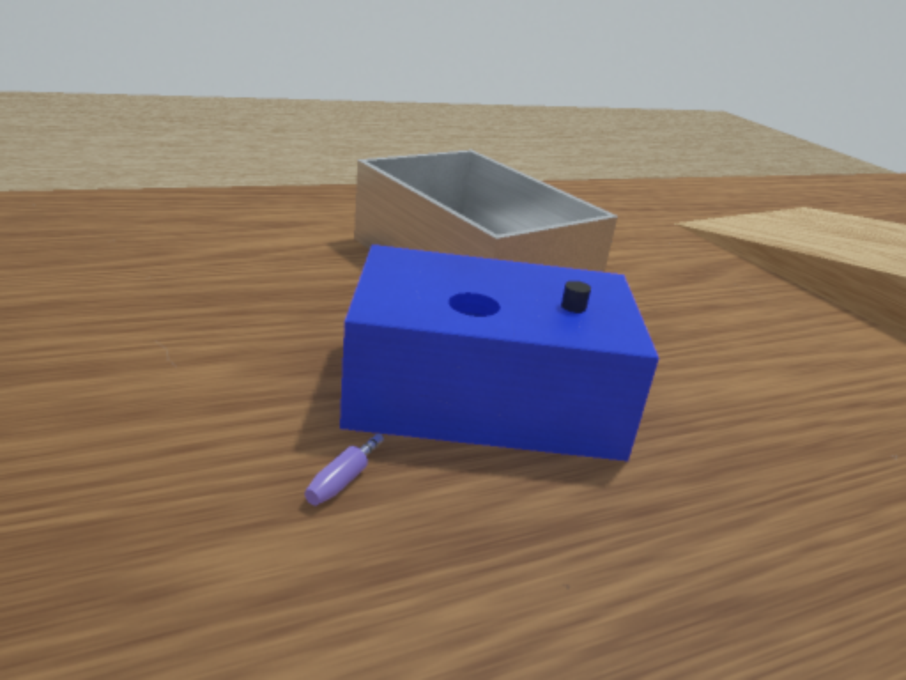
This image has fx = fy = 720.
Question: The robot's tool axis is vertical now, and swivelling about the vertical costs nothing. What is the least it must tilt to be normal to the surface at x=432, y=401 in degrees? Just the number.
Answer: 90

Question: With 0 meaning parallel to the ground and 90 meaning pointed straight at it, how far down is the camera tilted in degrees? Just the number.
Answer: 29

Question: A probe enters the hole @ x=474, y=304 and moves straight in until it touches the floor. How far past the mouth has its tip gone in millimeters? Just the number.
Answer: 8

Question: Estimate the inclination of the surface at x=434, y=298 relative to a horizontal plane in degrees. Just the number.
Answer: 0

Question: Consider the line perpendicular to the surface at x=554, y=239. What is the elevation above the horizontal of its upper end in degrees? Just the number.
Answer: 0

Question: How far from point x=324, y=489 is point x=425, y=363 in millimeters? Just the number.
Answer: 53

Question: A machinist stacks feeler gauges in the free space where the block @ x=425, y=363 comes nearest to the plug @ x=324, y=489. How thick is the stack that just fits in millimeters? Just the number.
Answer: 7

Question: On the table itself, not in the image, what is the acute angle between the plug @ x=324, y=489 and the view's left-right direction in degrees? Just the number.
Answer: 61

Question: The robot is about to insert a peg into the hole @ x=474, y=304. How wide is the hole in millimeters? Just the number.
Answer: 19

